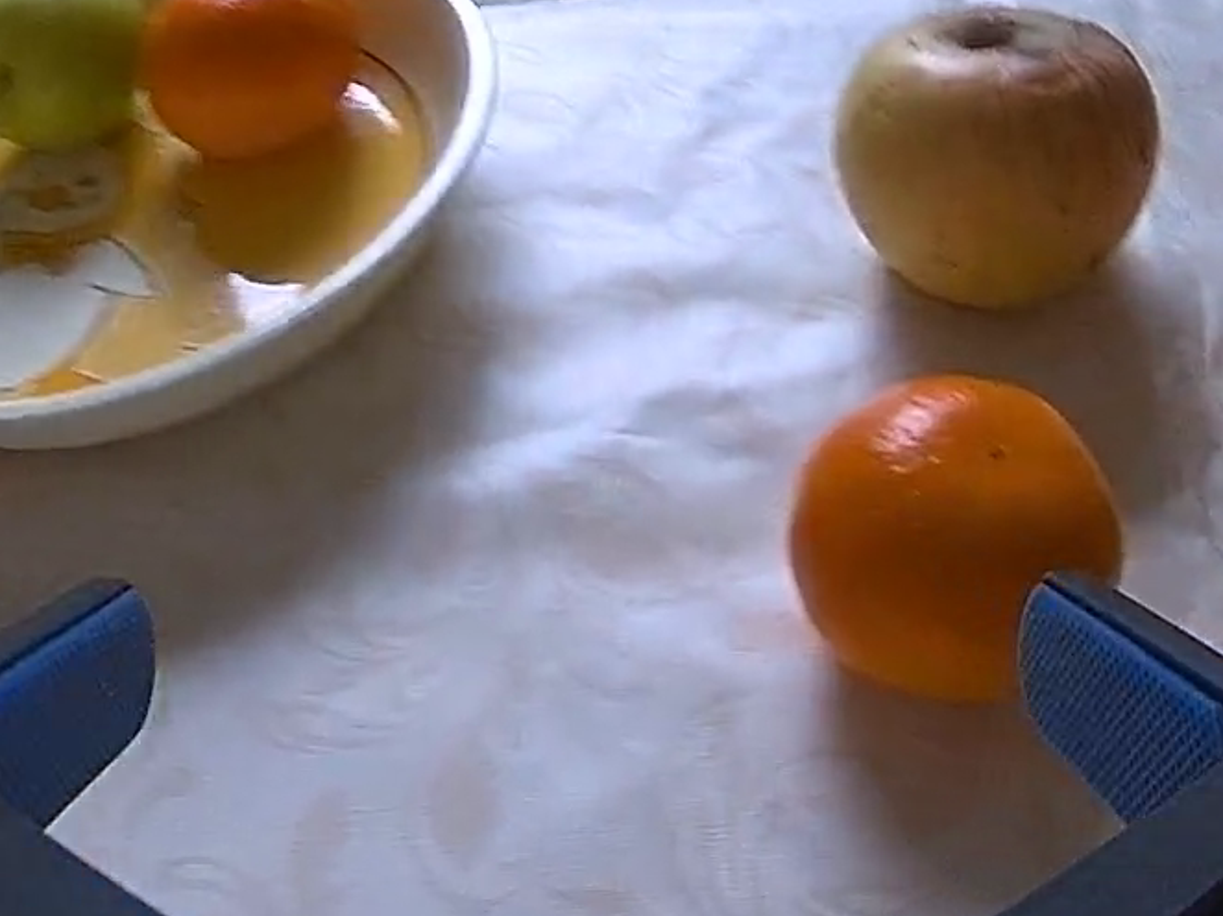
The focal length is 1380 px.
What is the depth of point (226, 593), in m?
0.259
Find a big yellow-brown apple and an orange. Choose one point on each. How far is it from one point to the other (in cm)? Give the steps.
Big yellow-brown apple: at (1000, 141), depth ≈ 26.0 cm
Orange: at (928, 516), depth ≈ 20.6 cm
Difference across the image ≈ 6.9 cm
Depth difference = 26.0 − 20.6 = 5.4 cm
Distance = √(difference across the image² + depth difference²) = √(6.9² + 5.4²) = 8.8 cm
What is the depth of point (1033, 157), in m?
0.259
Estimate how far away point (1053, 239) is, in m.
0.268
